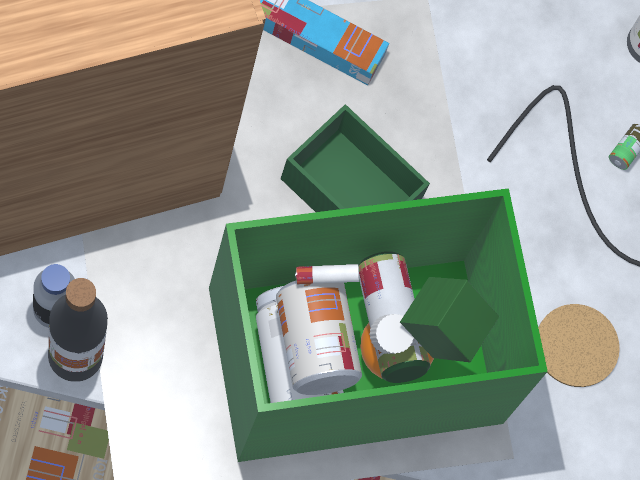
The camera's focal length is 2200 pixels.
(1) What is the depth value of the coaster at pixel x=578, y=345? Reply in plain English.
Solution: It's about 2.48 m away.
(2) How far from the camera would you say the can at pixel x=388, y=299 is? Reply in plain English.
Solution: Roughly 2.33 m from the viewpoint.
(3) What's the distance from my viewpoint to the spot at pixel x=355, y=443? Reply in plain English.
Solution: It's about 2.41 m away.
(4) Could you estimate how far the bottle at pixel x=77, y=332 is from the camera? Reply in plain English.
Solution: About 2.25 m from the camera.
